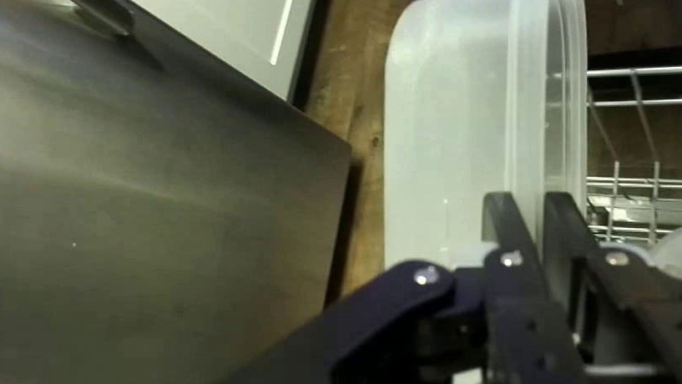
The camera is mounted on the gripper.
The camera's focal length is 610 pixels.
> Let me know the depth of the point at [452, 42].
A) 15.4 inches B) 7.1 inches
B) 7.1 inches
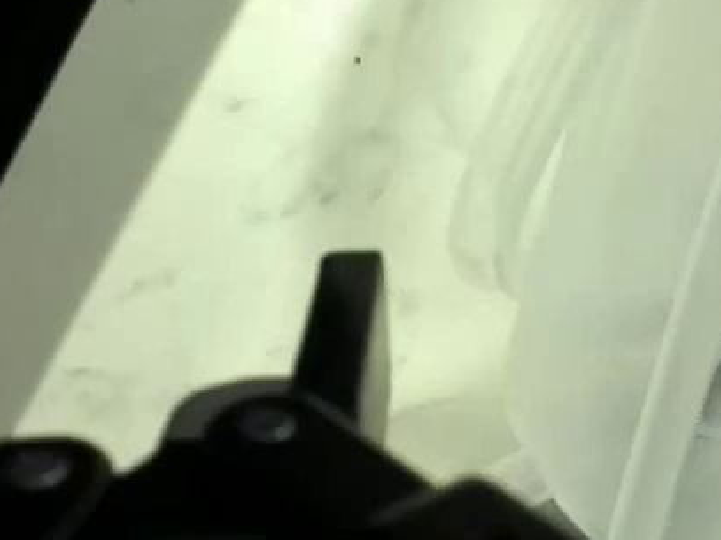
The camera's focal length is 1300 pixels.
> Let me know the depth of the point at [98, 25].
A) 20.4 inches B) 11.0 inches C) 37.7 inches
B) 11.0 inches
